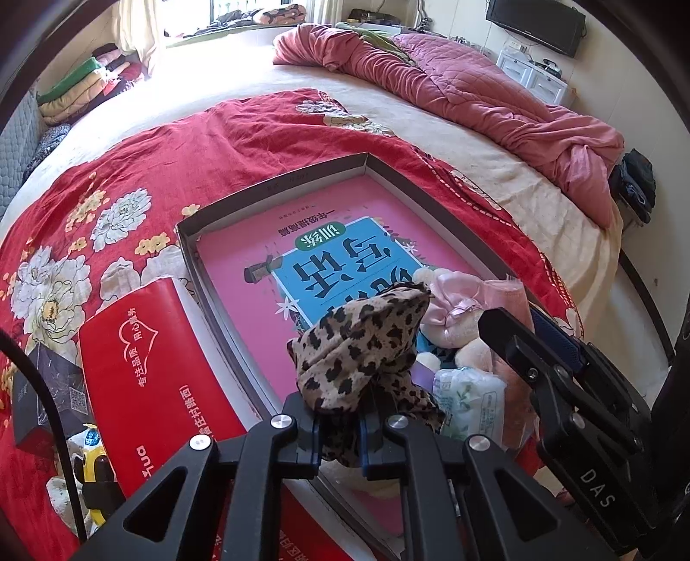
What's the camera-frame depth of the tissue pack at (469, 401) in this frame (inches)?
4.2 in
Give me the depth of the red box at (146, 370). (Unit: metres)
0.085 m
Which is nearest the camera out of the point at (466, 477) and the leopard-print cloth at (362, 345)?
the point at (466, 477)
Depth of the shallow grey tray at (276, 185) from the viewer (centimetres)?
23.6 cm
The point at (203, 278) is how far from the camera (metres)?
0.193 m
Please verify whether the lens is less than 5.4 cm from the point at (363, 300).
no
